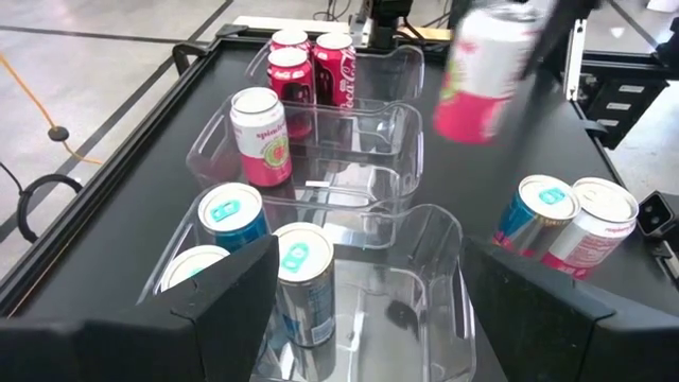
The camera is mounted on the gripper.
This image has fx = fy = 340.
<question>Depth estimate for the pink-and-white soda can seen at x=483, y=69, please.
a: 105 mm
b: 226 mm</question>
<answer>b</answer>
<question>what is distance of the spot at pixel x=303, y=116 to the camera
a: 492 mm
b: 861 mm</question>
<answer>a</answer>
<question>In terms of depth, which comes first from the camera: the spot at pixel x=621, y=39 or the spot at pixel x=612, y=188?
a: the spot at pixel x=612, y=188
b: the spot at pixel x=621, y=39</question>
<answer>a</answer>
<question>For this image, determine the depth of the spot at pixel x=644, y=167.
a: 186 mm
b: 1712 mm
c: 390 mm
d: 818 mm</question>
<answer>b</answer>
<question>I'd like the distance from the camera to the spot at pixel x=44, y=61.
a: 1297 mm
b: 2455 mm</question>
<answer>b</answer>
<question>Distance from camera to the spot at pixel x=17, y=313: does it exceed 800 mm?
a: Yes
b: No</question>
<answer>b</answer>
